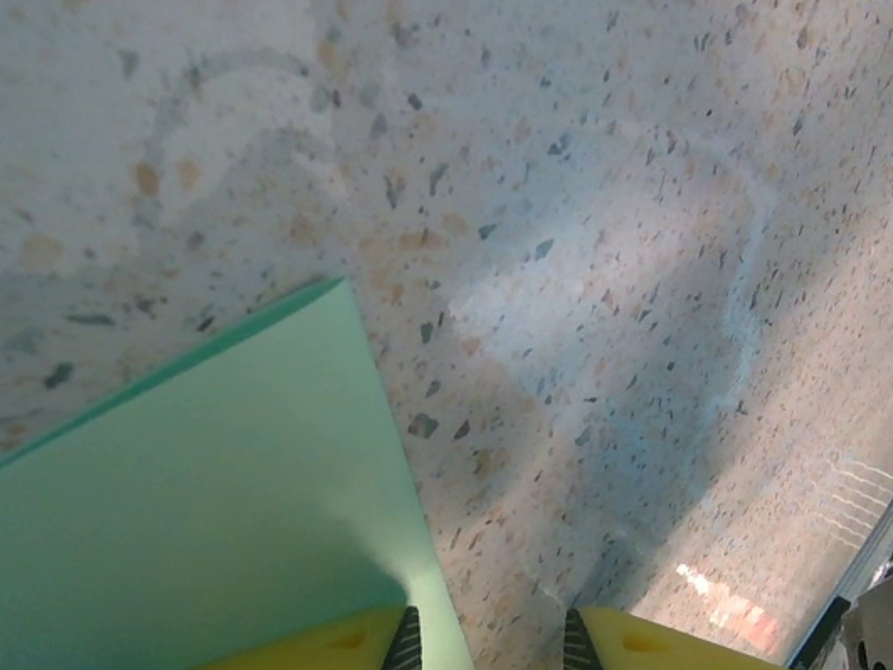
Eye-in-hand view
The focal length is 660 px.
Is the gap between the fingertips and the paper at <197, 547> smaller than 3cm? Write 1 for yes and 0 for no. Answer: 0
